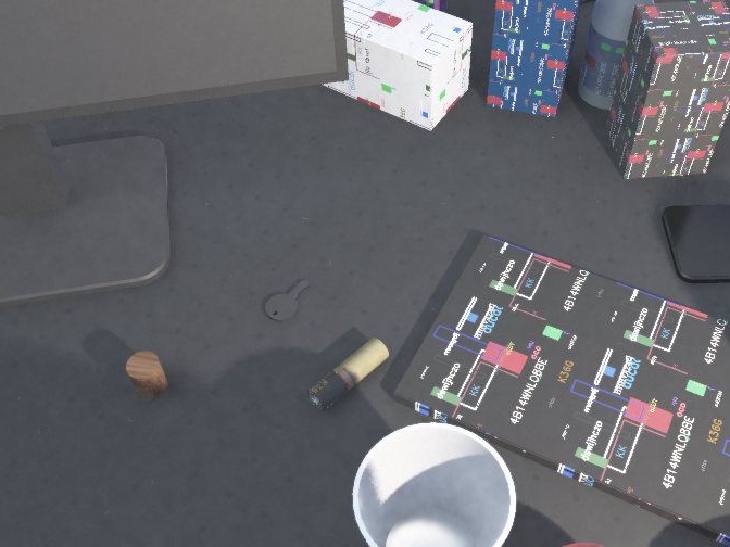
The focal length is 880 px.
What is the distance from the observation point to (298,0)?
618 millimetres

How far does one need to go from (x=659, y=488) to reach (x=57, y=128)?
0.609 meters

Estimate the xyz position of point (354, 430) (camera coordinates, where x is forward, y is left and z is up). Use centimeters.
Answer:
(62.1, 0.7, -11.1)

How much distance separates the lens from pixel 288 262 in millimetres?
718

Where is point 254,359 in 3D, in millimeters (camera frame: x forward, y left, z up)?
(661, 82, -65)

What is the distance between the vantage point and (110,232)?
73.1cm

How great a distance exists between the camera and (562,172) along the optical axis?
0.769m

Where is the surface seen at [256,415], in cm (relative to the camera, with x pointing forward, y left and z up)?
(63.2, 7.7, -10.1)

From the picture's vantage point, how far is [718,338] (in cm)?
64.4

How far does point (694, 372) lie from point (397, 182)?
11.51 inches

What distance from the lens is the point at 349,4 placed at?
2.631 feet

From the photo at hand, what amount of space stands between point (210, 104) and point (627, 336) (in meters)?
0.442

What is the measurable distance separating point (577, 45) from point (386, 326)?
0.387 meters

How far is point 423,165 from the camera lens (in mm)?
780

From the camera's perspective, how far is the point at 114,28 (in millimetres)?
612

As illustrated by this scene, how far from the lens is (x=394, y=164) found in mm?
782

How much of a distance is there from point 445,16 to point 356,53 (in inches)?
3.38
